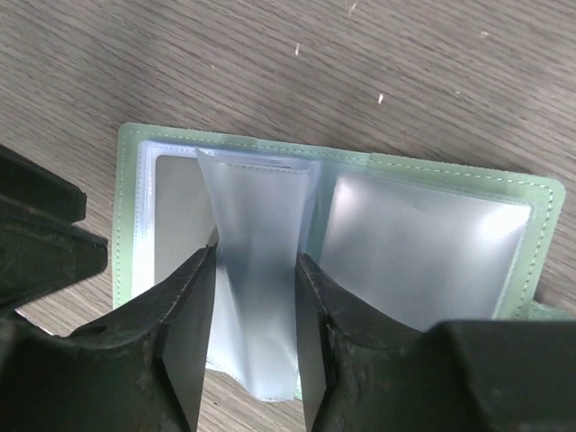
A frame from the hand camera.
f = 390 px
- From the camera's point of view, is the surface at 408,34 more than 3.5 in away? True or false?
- True.
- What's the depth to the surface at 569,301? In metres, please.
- It's about 0.144 m away.
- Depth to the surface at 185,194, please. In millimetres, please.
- The depth is 157 mm.
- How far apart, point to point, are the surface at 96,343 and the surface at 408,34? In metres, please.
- approx 0.132 m
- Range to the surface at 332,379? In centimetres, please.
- I'd say 7.0 cm.
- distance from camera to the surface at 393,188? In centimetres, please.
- Roughly 14.1 cm.
